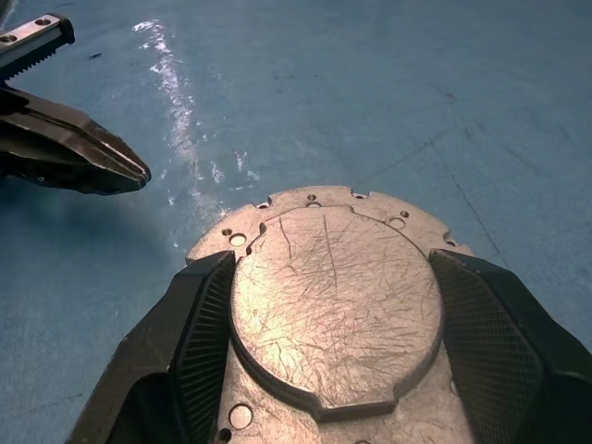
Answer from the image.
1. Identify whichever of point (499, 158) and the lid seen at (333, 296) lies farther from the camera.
I think point (499, 158).
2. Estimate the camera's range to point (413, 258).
Estimated at 10.0 centimeters.
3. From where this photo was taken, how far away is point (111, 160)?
Its depth is about 14.6 centimeters.
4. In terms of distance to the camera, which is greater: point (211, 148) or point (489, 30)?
Point (489, 30) sits farther back.
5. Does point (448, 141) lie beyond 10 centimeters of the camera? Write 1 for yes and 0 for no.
1
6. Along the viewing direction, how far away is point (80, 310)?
14.2 centimeters.
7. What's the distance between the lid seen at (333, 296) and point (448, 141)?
They're about 15.6 centimeters apart.
